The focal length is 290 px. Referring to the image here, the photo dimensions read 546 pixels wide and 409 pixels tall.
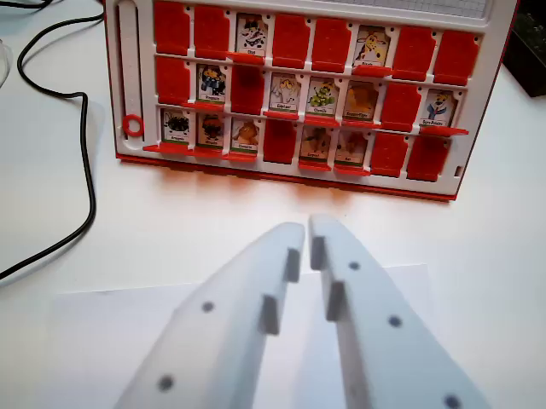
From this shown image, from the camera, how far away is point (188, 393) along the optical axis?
0.048 metres

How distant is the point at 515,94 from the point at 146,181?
403 millimetres

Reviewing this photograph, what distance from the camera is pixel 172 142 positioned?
27.1 centimetres

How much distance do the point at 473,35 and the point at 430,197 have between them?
129 millimetres

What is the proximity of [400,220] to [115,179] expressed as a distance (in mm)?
260

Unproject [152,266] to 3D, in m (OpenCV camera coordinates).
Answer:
(-0.099, 0.057, 0.237)

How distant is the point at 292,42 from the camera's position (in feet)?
0.761

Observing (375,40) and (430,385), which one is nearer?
(430,385)

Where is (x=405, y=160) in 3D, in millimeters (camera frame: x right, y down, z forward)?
(111, -30, 254)

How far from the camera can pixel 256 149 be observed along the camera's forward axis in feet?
0.877

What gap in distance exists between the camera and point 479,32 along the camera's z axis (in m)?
0.214

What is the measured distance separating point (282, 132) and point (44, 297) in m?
0.228

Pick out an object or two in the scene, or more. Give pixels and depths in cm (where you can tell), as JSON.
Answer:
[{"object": "white table", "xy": [171, 234], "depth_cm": 25.0}, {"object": "red-and-white plastic game board", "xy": [128, 77], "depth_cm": 25.1}, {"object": "black cable", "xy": [85, 162]}]

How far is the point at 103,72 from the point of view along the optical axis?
0.334 meters

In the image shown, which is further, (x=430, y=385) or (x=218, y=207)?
(x=218, y=207)

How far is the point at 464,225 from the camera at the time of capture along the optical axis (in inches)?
10.12

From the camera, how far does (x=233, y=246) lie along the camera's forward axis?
24.6 centimetres

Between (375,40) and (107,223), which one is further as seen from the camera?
(107,223)
